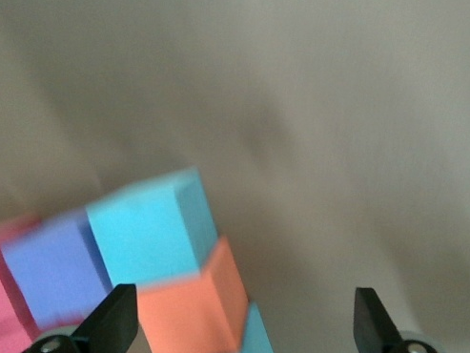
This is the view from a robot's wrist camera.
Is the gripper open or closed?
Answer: The gripper is open.
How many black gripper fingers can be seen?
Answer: Two fingers
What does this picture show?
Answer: A wrist camera view shows colorful blocks in light blue, orange, purple-blue and pinkish red clustered at the lower left, with two black gripper fingers at the bottom edge and a plain, blurry grayish-brown surface behind them.
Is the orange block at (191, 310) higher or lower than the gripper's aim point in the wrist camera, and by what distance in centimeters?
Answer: 3.8 cm down
